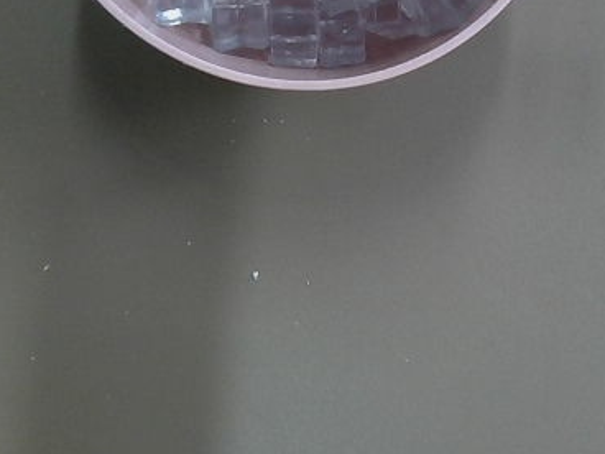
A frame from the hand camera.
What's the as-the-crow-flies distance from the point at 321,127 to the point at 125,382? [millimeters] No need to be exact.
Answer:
154 mm
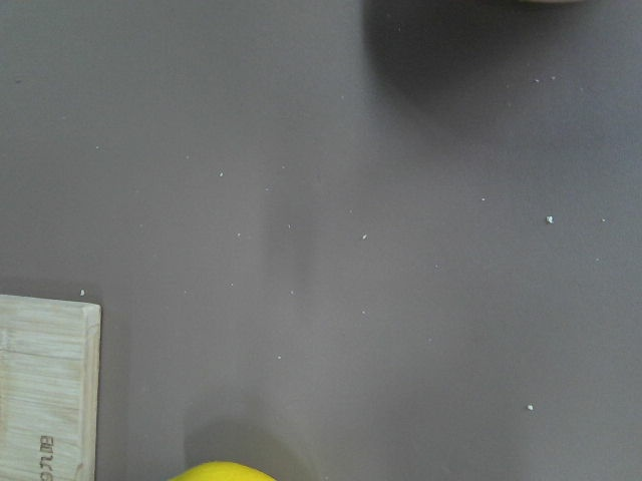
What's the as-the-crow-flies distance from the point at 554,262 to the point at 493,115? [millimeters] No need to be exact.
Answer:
86 mm
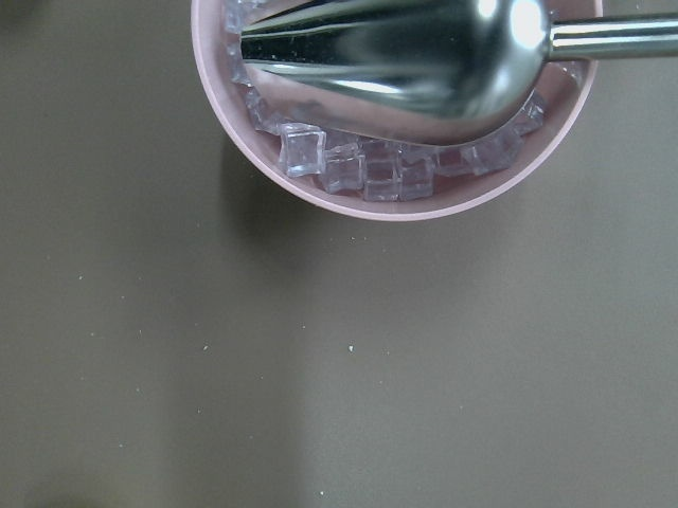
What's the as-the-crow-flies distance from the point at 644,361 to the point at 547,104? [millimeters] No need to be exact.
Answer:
192 mm
